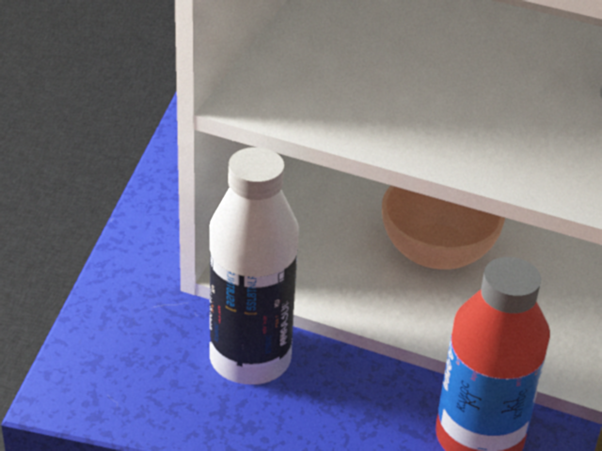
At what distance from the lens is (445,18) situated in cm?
85.2

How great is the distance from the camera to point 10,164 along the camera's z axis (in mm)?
2165

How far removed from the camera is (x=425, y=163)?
73.5 centimetres

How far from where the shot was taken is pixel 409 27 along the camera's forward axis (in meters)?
0.842

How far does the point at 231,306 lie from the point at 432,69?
193 mm

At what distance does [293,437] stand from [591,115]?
0.849 feet

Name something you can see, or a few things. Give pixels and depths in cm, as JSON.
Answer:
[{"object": "bottle", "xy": [494, 362], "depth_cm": 70.0}]

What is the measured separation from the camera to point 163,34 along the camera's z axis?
8.150ft

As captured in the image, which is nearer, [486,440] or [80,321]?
[486,440]

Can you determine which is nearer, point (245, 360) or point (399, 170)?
point (399, 170)

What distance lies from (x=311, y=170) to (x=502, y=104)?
198 millimetres

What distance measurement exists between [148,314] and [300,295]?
9.8 cm

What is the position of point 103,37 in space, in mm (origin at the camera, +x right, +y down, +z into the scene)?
(-370, -354, 2468)

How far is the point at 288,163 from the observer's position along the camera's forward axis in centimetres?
94.6

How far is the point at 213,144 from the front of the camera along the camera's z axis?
80.6 centimetres

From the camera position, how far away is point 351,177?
93.7cm

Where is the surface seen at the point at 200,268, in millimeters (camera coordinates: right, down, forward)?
(-65, 28, 849)

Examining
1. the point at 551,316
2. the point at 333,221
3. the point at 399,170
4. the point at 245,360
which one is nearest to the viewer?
the point at 399,170
